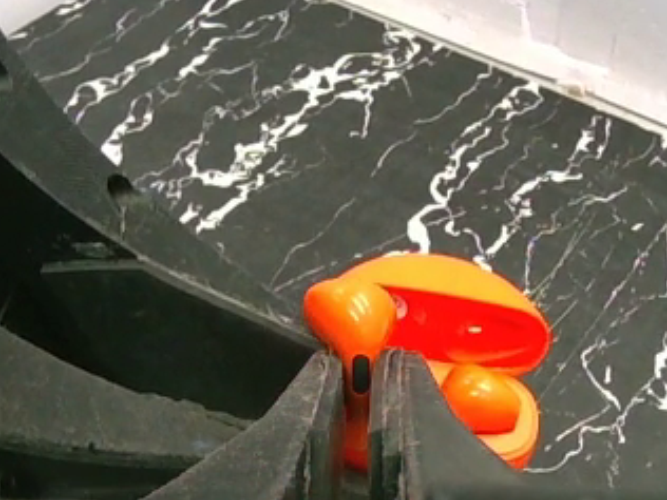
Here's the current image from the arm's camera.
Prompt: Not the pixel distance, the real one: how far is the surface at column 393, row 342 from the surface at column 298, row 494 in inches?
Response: ~3.2 in

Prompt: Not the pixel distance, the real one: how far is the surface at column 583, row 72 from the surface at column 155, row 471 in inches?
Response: ~20.9 in

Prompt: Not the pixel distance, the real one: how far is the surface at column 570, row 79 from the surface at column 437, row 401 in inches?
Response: ~21.2 in

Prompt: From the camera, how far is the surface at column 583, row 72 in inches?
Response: ~23.7 in

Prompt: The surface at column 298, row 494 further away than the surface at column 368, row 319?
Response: no

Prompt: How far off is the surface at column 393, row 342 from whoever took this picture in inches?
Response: ~6.4 in

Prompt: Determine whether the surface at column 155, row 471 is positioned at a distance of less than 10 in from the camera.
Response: yes

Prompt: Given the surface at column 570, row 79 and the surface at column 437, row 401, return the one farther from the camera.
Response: the surface at column 570, row 79

